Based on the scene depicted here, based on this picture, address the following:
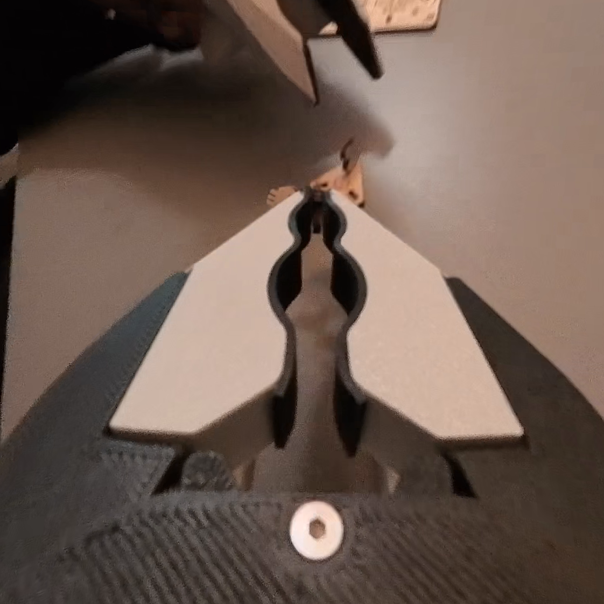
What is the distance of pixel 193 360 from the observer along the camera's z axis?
0.257ft

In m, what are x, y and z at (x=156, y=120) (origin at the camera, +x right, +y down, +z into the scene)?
(-0.093, -0.118, 0.263)

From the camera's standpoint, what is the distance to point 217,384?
0.246 ft

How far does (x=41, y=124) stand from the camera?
0.292 metres

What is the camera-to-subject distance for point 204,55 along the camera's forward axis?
0.202m

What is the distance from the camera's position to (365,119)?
21.8 centimetres

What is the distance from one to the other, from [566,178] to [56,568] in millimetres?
203

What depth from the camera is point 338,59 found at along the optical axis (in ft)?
0.792

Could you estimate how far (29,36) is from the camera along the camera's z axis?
24.1 centimetres

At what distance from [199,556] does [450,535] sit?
0.092 feet

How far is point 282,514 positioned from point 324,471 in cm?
11.2

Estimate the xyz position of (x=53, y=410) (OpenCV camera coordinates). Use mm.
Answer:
(-38, 15, 72)

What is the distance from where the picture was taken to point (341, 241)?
10.4cm

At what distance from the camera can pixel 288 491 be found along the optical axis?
0.538ft

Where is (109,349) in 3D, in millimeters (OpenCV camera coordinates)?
(-34, 7, 81)

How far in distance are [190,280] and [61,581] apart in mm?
54

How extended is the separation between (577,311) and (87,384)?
0.158 m

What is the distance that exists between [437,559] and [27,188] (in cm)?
30.4
